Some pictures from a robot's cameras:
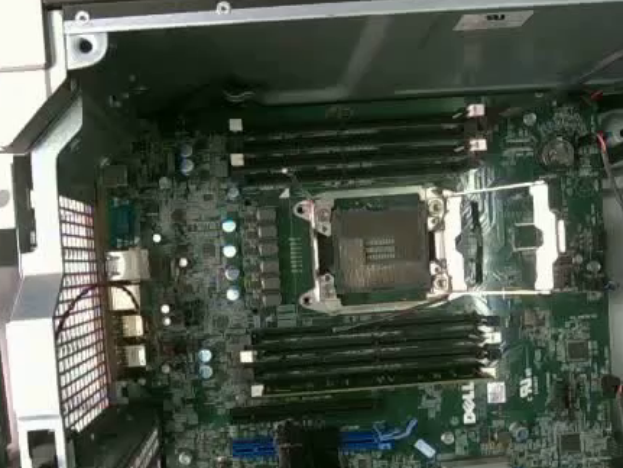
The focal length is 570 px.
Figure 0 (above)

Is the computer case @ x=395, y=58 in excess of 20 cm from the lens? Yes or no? Yes.
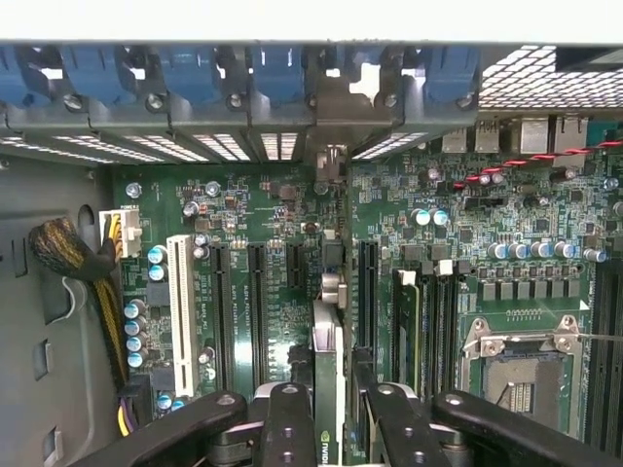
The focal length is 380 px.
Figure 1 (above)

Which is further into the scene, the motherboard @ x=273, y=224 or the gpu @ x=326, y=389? That's the motherboard.
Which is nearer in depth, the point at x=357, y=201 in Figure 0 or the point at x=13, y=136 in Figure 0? The point at x=13, y=136 in Figure 0 is nearer the lens.
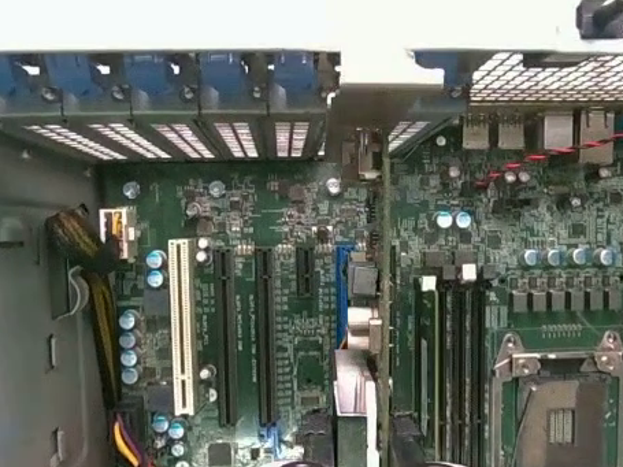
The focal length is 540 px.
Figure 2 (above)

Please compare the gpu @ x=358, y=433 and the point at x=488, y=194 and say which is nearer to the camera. The gpu @ x=358, y=433 is closer to the camera.
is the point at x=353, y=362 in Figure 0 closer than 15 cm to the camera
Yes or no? No.
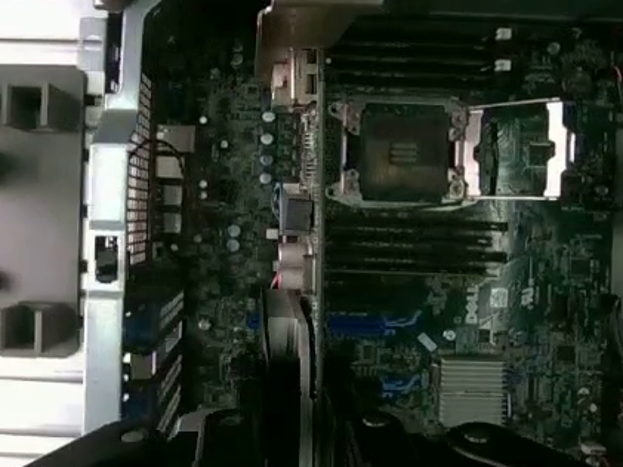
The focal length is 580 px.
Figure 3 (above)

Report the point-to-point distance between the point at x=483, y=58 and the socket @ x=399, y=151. approx 8 cm
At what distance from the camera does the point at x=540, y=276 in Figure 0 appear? Estimated at 32 cm.
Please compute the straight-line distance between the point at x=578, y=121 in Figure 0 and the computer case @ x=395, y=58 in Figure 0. It comes to 15 cm.
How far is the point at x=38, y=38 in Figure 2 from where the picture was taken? That's 12 cm.
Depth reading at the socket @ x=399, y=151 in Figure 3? I'd estimate 40 cm.
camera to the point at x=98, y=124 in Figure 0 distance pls That's 25 cm.
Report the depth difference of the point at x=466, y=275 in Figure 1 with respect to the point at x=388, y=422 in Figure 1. The point at x=466, y=275 in Figure 1 is farther by 13 cm.
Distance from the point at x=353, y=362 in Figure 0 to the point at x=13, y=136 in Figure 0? Somewhere around 23 cm.
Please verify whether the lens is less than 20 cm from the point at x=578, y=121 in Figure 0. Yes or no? No.
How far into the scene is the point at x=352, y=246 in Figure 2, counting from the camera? It's about 28 cm away.
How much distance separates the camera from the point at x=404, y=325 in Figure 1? Close to 20 cm.
